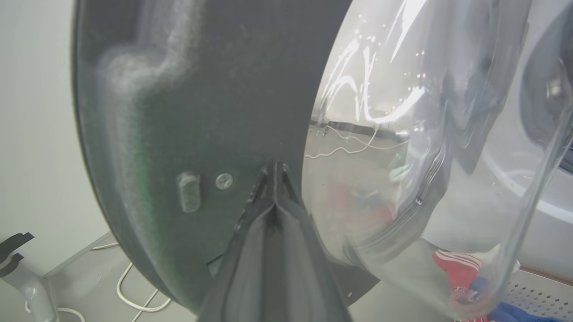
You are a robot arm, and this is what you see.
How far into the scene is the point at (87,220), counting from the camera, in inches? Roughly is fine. 27
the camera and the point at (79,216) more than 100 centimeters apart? Nope.
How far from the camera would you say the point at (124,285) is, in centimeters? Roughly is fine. 63
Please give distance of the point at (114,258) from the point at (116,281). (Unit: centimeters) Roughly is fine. 10
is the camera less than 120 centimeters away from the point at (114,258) Yep.
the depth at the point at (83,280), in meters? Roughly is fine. 0.65
